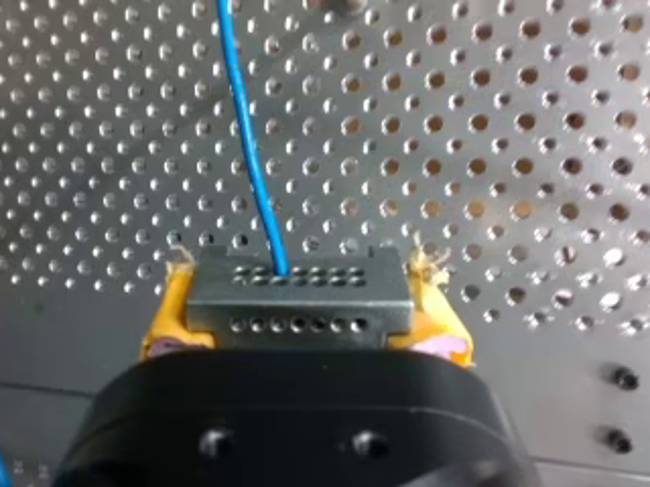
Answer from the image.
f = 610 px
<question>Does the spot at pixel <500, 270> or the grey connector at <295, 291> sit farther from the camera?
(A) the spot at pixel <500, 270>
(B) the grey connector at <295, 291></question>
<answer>A</answer>
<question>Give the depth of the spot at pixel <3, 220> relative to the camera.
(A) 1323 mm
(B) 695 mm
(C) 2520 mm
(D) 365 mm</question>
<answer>D</answer>
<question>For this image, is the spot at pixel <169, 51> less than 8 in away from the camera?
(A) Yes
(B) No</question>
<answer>B</answer>
